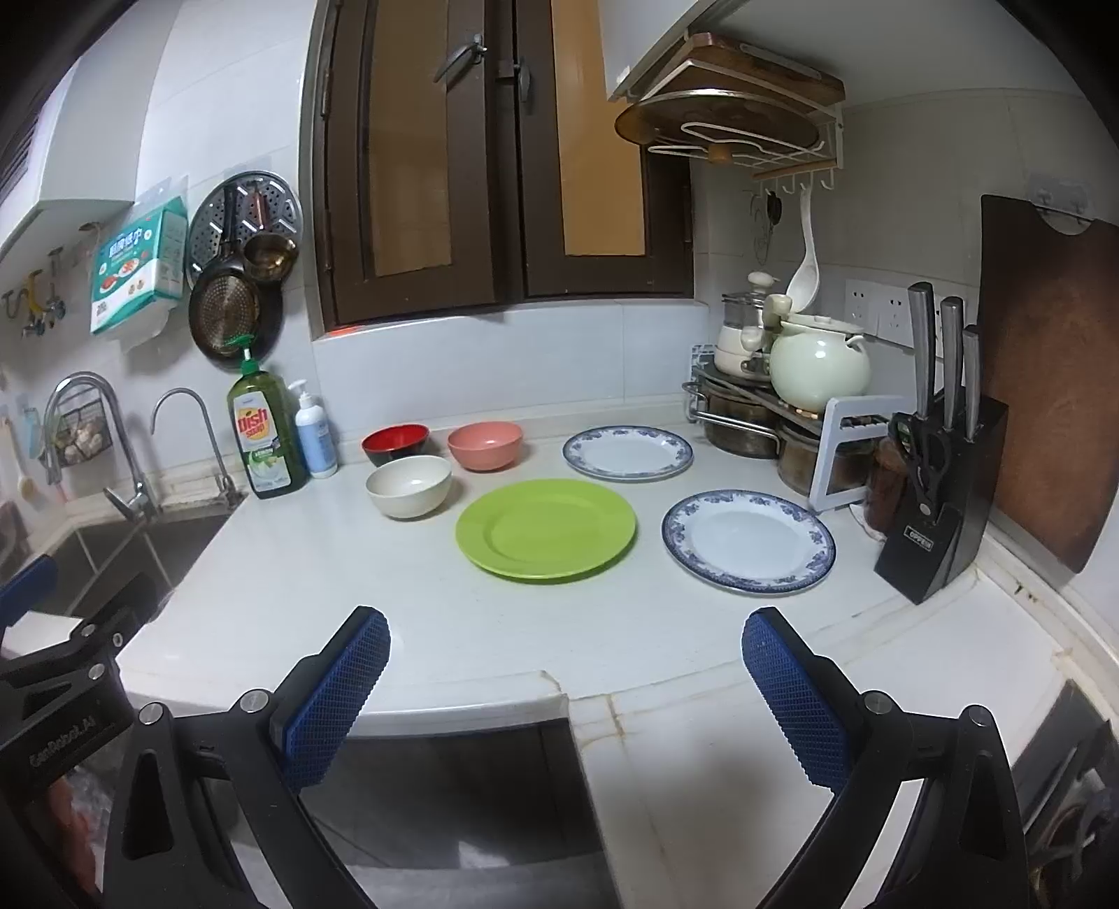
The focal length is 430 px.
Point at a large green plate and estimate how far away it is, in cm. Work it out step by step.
Location: (538, 528)
Edges: (456, 530), (635, 530)
Size in the image = 635 - 456 = 179 px
True size ≈ 20.8 cm
Depth = focal length · true size / size in the image = 430 · 20.8 / 179 = 50.0 cm
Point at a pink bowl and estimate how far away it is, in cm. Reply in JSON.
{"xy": [499, 449], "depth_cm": 63.5}
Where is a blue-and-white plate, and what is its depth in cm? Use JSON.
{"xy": [743, 541], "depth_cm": 47.2}
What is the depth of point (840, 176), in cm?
47.0
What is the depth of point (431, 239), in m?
0.65
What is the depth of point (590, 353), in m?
0.75
